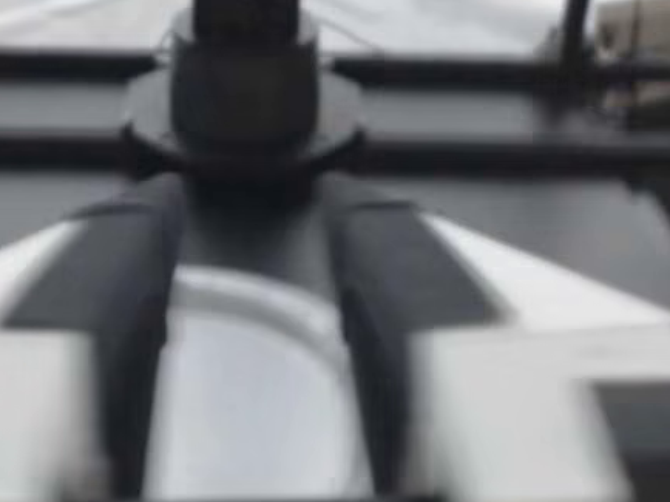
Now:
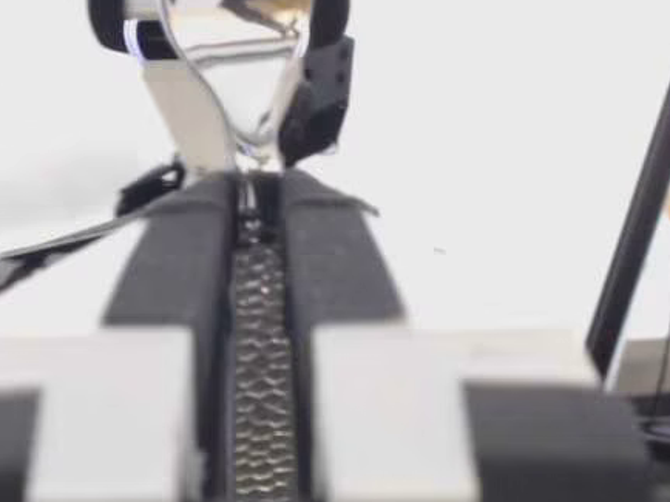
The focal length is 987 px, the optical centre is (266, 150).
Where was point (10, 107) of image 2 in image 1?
out of view
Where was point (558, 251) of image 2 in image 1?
out of view
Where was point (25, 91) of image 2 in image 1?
out of view
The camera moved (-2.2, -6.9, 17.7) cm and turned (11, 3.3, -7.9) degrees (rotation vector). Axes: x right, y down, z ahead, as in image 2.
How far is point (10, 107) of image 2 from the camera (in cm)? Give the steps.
In image 1: out of view, so can't triangulate
Depth by eye: about 80.9 cm
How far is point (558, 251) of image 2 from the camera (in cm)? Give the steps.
In image 1: out of view, so can't triangulate
Depth by eye: about 79.6 cm
